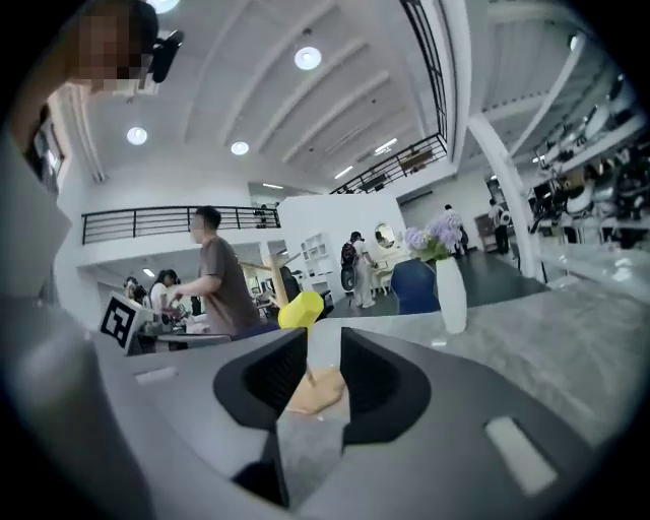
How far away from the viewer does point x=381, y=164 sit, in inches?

Around 178.8 in.

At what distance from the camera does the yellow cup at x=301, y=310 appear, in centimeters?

The depth is 25.3 cm.

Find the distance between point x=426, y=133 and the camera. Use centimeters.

Looks like 462.3 cm.

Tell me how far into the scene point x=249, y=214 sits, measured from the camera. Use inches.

I'd say 196.7 in.

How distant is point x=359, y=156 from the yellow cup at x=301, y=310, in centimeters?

Estimated: 864.7 cm.

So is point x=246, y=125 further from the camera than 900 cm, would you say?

no

